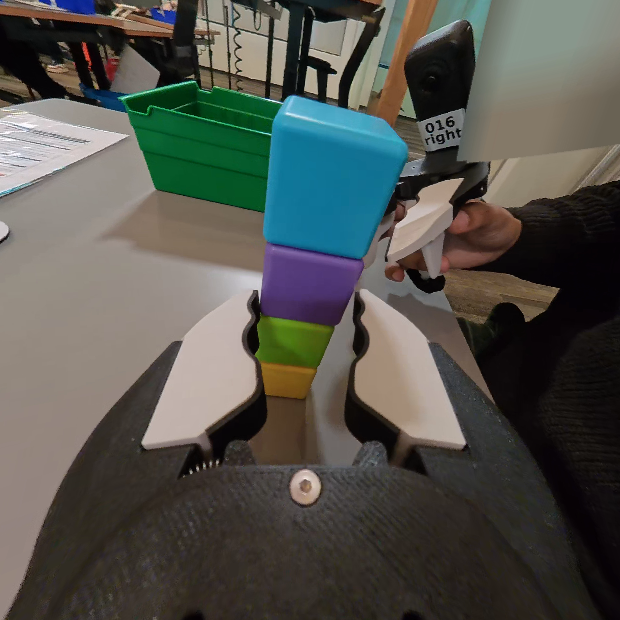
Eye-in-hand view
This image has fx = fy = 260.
From the camera's point of view, is the point at [215, 420] more than 20 cm away? Yes or no? No.
Answer this for the image: the point at [386, 312] closer to the camera than the point at [226, 376]? Yes or no? No.
What is the distance between the camera and the point at [478, 209]? The z-distance from the camera to the point at [478, 209] is 21.8 cm.
